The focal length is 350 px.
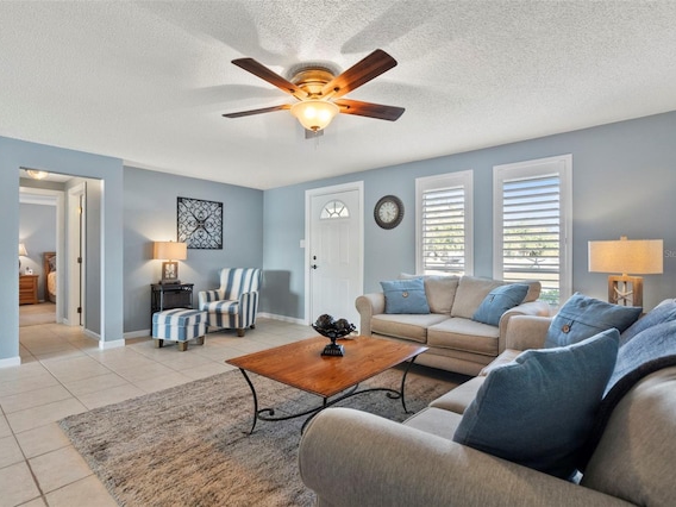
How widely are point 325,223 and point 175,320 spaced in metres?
2.54

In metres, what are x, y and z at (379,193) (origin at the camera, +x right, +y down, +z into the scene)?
(0.56, -0.82, 4.83)

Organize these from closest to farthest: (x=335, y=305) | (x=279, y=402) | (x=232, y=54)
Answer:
(x=232, y=54), (x=279, y=402), (x=335, y=305)

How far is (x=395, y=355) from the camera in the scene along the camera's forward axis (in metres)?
2.33

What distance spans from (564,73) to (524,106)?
20.1 inches

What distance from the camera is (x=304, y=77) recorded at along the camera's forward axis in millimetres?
2187

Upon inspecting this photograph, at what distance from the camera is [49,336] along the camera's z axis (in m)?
4.68

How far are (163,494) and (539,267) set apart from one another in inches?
141

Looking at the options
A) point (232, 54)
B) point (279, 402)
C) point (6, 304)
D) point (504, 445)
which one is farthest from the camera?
point (6, 304)

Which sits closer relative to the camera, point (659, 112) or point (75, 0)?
point (75, 0)

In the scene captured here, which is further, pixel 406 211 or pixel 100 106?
pixel 406 211

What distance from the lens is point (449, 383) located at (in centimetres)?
312

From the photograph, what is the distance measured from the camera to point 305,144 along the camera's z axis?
3816 mm

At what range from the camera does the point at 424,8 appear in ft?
5.58

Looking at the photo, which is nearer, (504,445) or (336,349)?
(504,445)

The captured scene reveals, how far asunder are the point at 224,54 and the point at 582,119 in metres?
3.01

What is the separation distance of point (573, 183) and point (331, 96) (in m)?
2.59

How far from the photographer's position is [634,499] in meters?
0.69

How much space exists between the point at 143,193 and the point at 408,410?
4405mm

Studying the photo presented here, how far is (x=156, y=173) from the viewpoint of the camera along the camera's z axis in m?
4.93

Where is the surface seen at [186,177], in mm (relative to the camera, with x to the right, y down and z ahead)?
(-2322, -1153, 5269)

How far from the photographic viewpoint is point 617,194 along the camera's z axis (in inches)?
127

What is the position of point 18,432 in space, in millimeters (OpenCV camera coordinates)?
(-2020, 1132, 2143)
